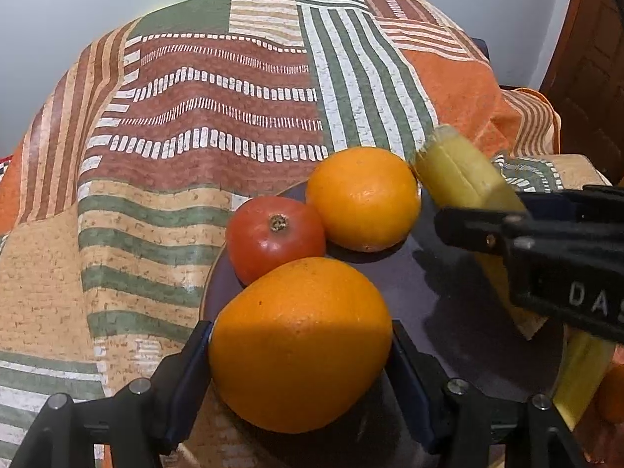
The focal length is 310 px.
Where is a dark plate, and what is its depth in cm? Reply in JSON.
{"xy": [434, 286], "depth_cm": 15.4}
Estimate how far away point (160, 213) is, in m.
0.173
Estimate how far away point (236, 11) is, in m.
0.276
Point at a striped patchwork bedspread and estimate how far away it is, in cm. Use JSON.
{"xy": [216, 100], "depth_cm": 20.7}
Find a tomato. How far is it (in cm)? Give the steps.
Position in the image: (271, 233)
Edges: (227, 250), (318, 215)
Size in pixels = √((318 − 227)² + (250 − 215)²) = 97 px
Actual size ≈ 4.6 cm
Distance = focal length × actual size / size in pixels = 310 × 4.6 / 97 = 14.7 cm
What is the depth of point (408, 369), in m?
0.083
